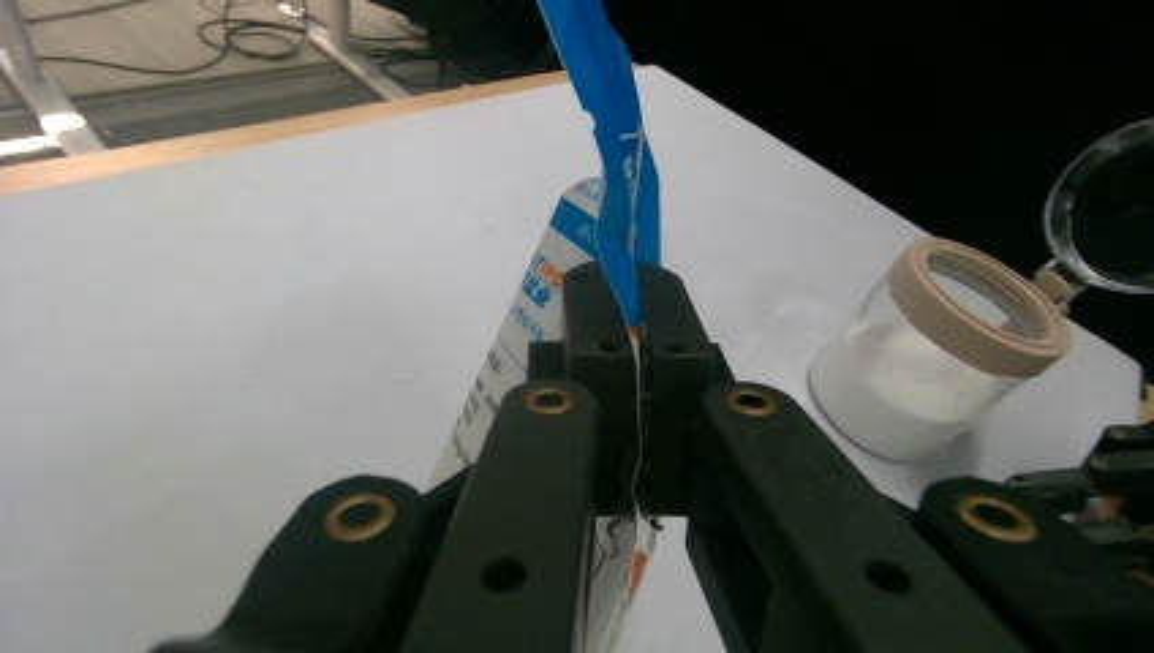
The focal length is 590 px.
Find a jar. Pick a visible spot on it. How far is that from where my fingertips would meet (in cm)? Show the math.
Where the fingertips would meet: at (603, 301), depth ≈ 10.8 cm
Jar: at (959, 333), depth ≈ 25.6 cm
Ahead = object depth − fingertip depth = 25.6 − 10.8 = 14.8 cm
Right of the fingertips ≈ 16.2 cm
Down from the fingertips ≈ 0.7 cm
Total distance = √(ahead² + right² + down²) = √(14.8² + 16.2² + 0.7²) = 22.0 cm
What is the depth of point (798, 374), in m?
0.343
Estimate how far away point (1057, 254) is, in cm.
29.0
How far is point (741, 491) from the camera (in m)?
0.066
